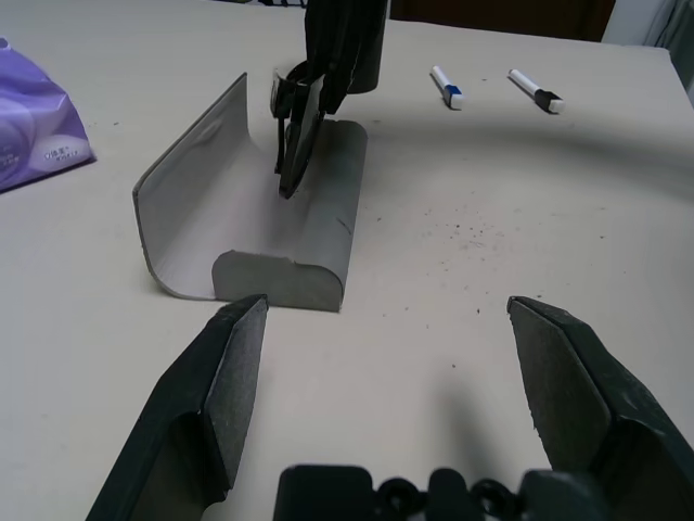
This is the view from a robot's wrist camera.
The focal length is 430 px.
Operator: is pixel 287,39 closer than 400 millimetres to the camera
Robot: No
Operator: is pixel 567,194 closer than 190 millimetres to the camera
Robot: No
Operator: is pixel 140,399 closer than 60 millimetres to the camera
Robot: No
